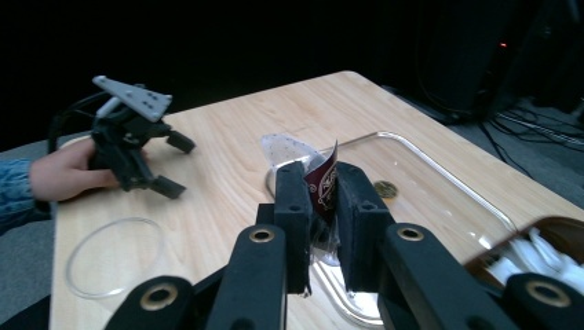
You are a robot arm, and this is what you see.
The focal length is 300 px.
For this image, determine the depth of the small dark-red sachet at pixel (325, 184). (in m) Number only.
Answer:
0.096
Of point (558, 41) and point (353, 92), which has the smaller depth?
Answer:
point (353, 92)
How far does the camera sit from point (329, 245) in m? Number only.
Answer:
0.100
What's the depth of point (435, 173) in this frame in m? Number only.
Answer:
0.438
